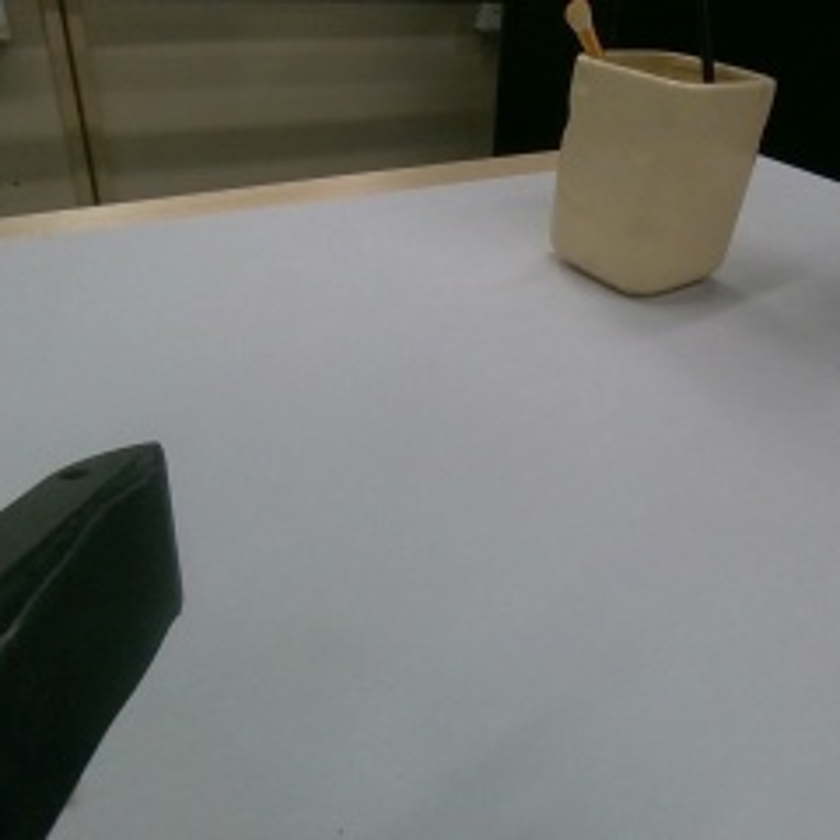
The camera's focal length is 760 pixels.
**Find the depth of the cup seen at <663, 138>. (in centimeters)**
36.0

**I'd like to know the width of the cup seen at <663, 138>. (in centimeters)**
9.8

